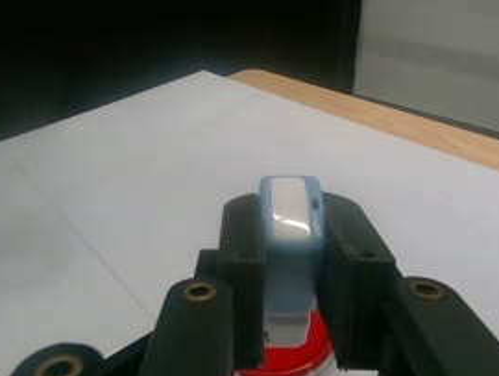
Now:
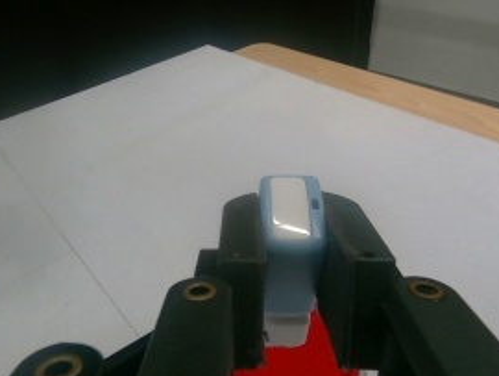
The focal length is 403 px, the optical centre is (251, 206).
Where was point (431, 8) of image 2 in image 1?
[411, 37]
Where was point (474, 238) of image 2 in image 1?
[436, 235]
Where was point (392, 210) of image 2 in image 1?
[368, 213]
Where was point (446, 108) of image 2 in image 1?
[418, 128]
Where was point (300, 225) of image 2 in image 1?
moved
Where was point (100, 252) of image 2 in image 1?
[114, 250]
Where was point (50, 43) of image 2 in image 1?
[60, 67]
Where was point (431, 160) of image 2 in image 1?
[402, 172]
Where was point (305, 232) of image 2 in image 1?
moved
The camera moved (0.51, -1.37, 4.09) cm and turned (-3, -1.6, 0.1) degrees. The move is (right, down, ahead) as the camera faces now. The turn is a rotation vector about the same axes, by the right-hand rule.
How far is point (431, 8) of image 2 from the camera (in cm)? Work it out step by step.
Match in image 1: (411, 37)
Lens distortion: small
Corrected for the turn = (411, 37) rotated by (3, 1.6, -0.1) degrees = (428, 9)
Parallax in x = 428 - 431 = -3 px, too small to triangulate
Estimated depth ≈ 143.2 cm
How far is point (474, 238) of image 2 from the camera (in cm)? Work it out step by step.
Match in image 1: (436, 235)
Lens distortion: small
Corrected for the turn = (436, 235) rotated by (3, 1.6, -0.1) degrees = (449, 214)
Parallax in x = 449 - 474 = -25 px
Pixels from centre = 449 - 251 = 198 px
Depth = (focal length * move right - pixels from centre * move ahead) / parallax = (403 * 0.51 - 198 * 4.09) / (-25) = (205.53 - 809.82) / (-25) = -604.29 / (-25) = 24.2 cm
